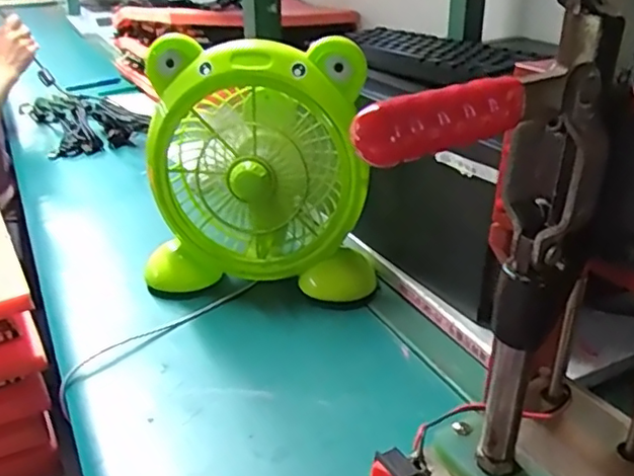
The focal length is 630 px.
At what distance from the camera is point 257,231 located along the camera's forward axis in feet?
2.286

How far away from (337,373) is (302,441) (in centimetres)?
8.4

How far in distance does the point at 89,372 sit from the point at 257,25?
1.619 ft

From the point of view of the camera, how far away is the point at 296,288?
712 millimetres

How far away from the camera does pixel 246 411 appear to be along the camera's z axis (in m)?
0.543

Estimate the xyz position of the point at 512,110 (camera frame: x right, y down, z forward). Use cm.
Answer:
(6.0, -3.9, 19.5)

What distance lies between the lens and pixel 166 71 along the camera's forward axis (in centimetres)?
65.9

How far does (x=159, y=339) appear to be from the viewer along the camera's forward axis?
0.642 meters

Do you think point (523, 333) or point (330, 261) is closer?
point (523, 333)

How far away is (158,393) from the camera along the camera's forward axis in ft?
1.841

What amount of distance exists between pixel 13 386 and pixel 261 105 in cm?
45.2

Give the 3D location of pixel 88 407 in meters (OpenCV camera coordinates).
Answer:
(-0.197, 0.147, 0.547)

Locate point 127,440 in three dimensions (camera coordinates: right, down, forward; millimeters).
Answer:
(-154, 164, 514)

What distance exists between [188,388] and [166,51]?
33.9 centimetres

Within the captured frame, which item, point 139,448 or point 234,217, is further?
point 234,217

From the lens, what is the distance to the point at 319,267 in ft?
2.307

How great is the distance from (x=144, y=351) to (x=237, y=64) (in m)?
0.306

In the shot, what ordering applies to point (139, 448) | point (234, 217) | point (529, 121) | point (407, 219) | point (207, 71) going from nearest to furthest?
point (529, 121)
point (139, 448)
point (207, 71)
point (234, 217)
point (407, 219)

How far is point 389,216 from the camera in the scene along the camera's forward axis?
2.540ft

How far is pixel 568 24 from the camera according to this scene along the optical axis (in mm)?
197

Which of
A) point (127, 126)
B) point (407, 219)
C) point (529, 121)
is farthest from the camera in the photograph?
point (127, 126)

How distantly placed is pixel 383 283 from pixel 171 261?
0.792 ft
